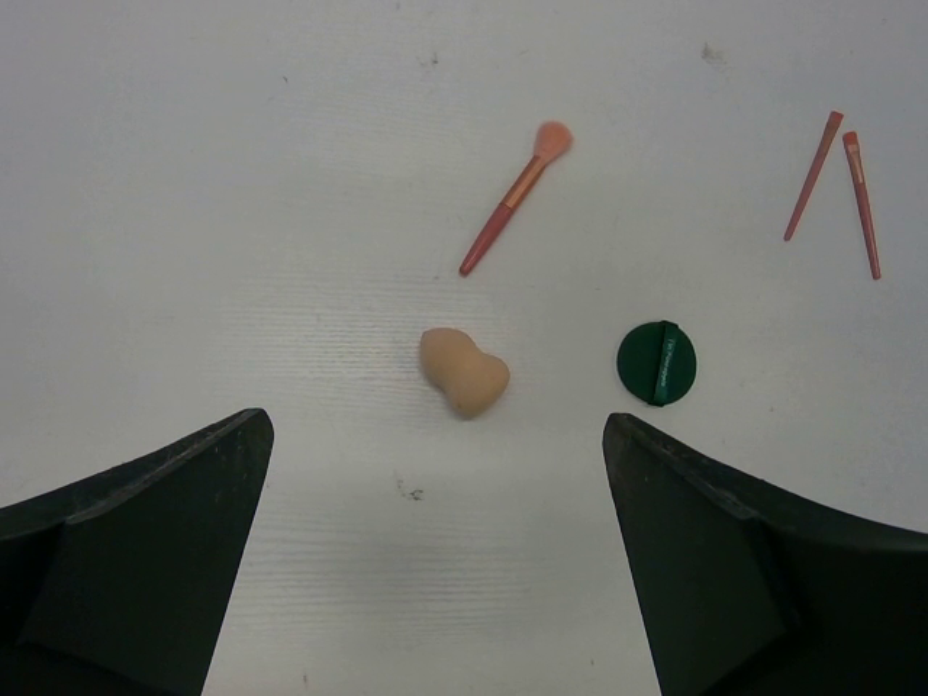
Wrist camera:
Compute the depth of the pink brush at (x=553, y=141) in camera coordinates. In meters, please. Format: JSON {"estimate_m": 0.359}
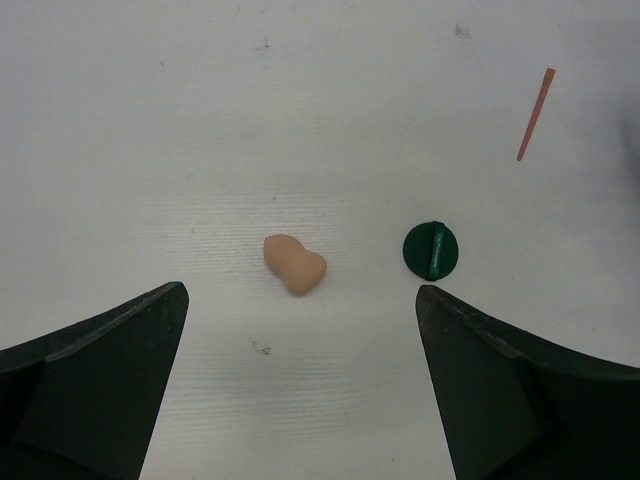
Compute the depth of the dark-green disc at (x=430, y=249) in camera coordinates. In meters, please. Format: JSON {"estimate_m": 0.346}
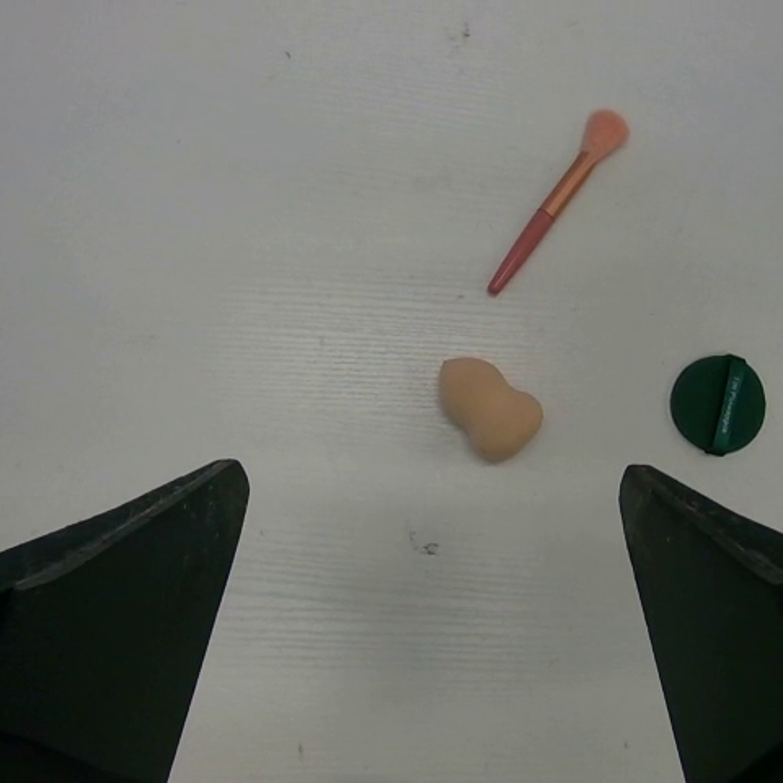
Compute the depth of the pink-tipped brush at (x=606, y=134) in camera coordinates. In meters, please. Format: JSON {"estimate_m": 0.336}
